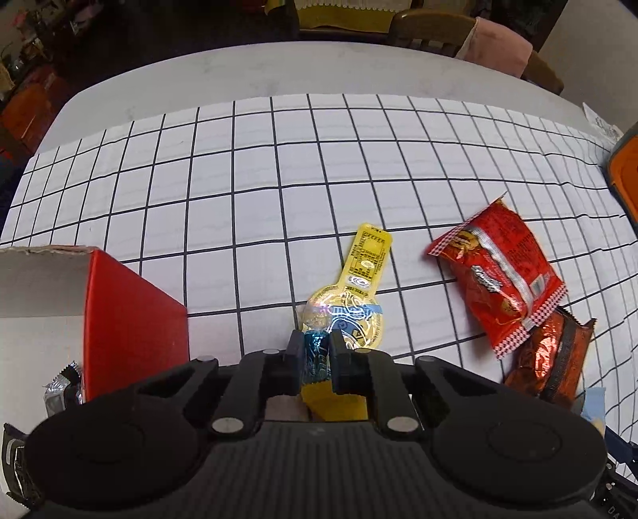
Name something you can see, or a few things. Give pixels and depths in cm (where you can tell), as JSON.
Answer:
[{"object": "yellow lollipop wrapper", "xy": [355, 296]}, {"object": "red box", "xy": [132, 323]}, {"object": "small blue foil candy", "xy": [317, 351], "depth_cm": 14.1}]

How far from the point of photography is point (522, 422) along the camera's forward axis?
51mm

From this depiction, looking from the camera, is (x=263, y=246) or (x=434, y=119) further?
(x=434, y=119)

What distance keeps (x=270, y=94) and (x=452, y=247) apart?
21.4cm

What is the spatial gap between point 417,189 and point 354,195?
0.05 metres

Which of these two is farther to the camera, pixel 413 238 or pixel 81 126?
pixel 81 126

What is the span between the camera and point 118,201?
0.657 feet

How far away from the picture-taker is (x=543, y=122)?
0.29 meters

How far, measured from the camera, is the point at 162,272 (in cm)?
18.4

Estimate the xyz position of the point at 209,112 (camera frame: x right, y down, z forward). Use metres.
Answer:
(-0.098, -0.144, 0.238)

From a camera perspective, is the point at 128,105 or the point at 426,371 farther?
the point at 128,105

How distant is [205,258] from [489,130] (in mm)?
309

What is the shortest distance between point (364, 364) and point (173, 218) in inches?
6.70

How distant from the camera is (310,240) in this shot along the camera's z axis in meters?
0.20

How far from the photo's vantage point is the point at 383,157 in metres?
0.23

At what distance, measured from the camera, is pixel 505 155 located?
251 mm

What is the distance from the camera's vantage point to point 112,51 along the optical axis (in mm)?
1423

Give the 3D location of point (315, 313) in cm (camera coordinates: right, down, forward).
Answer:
(0.0, 2.4, 15.5)
